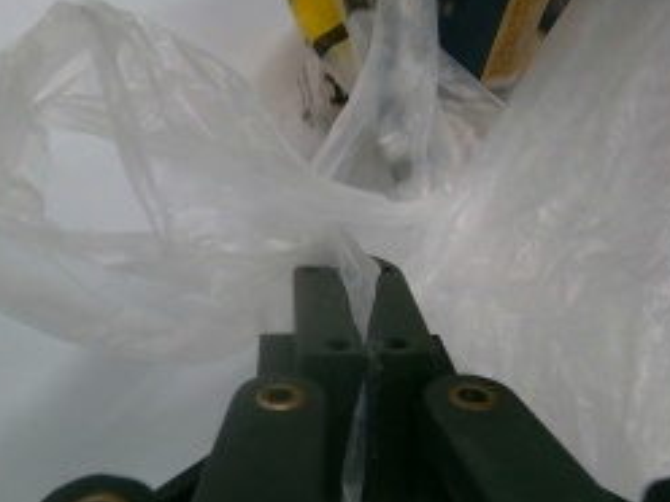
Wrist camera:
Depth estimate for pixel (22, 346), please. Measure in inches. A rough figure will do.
6in
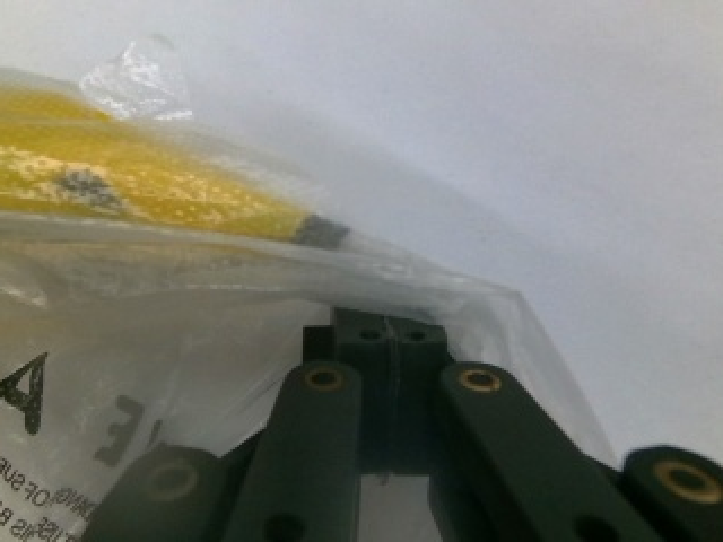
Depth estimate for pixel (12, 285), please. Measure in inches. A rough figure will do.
5in
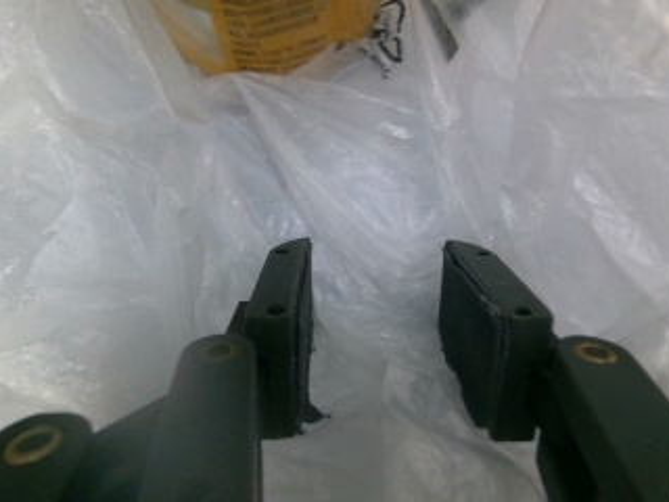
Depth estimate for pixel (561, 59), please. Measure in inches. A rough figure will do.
6in
